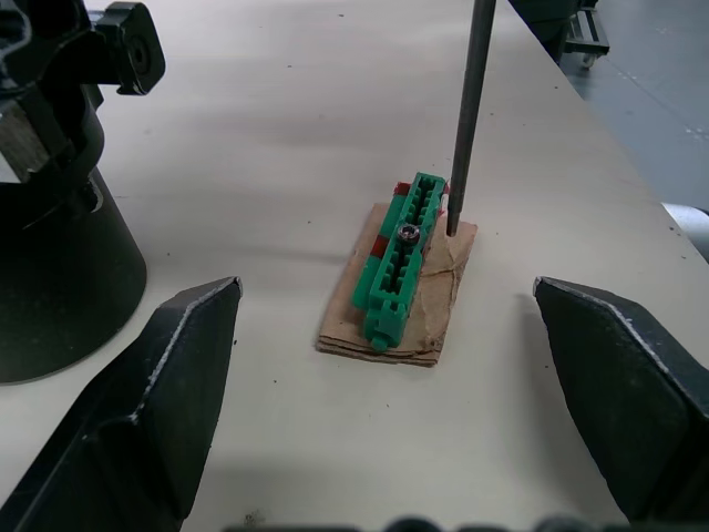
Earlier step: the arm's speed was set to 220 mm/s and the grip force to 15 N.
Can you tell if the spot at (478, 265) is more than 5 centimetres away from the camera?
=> Yes
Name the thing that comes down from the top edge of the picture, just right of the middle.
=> A thin dark metal rod
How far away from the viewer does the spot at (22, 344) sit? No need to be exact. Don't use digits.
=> Nine centimetres
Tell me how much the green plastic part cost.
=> The photo doesn't show its price, so I can't tell.
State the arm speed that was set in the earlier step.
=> 220 mm/s
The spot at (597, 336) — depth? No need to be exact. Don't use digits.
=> Eight centimetres
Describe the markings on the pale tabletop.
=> It is scattered with small dark specks.
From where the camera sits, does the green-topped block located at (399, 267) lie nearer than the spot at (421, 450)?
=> No
